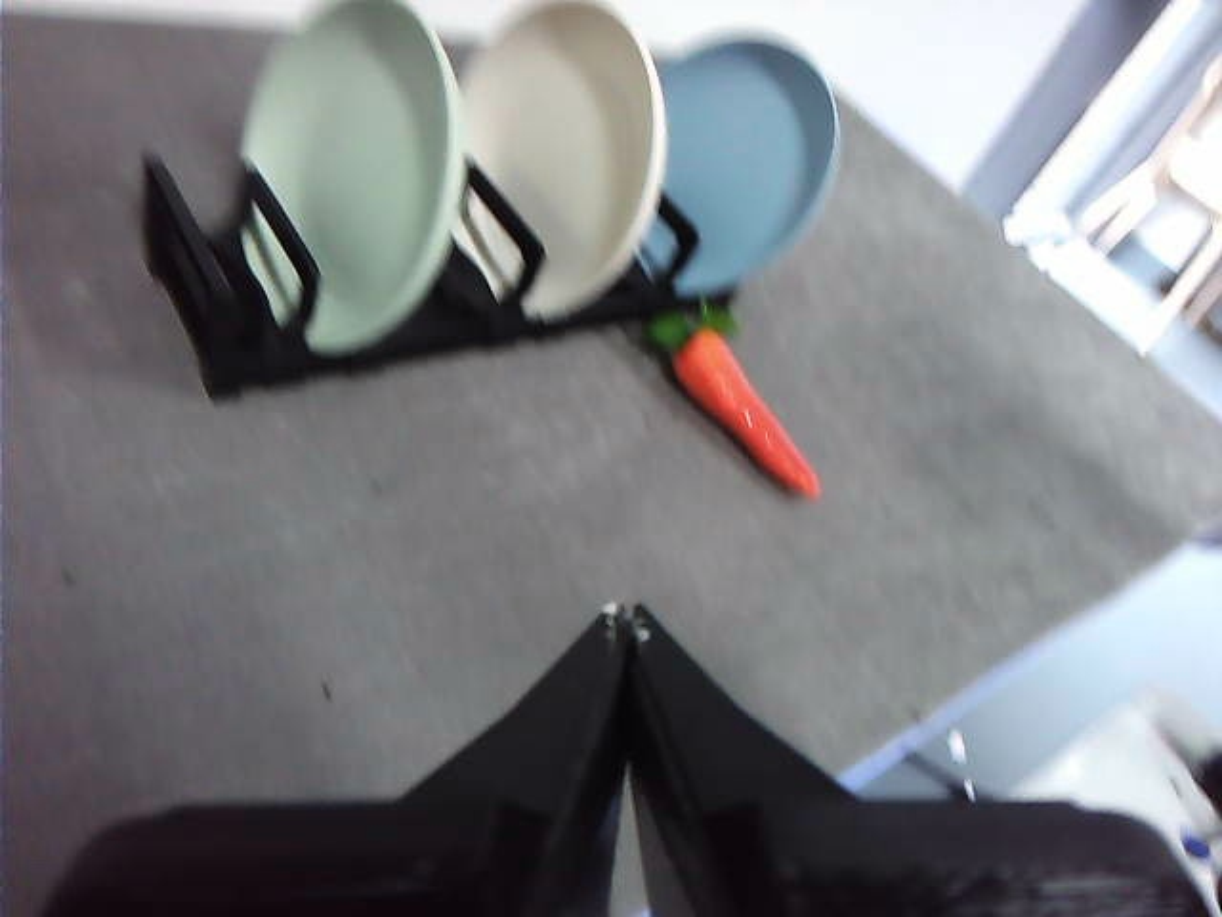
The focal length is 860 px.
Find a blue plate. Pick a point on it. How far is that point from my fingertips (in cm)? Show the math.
Where the fingertips would meet: pixel (632, 668), depth ≈ 12.3 cm
Blue plate: pixel (753, 123), depth ≈ 65.5 cm
Forward = object depth - fingertip depth = 65.5 - 12.3 = 53.2 cm
Right of the fingertips ≈ 9.5 cm
Down from the fingertips ≈ -28.3 cm
Total distance = sqrt(forward^2 + right^2 + down^2) = sqrt(53.2^2 + 9.5^2 + (-28.3)^2) = 61.0 cm
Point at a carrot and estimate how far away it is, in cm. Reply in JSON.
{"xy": [711, 373], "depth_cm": 59.1}
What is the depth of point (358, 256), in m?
0.50
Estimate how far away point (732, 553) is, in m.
0.53
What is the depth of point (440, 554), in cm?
46.0
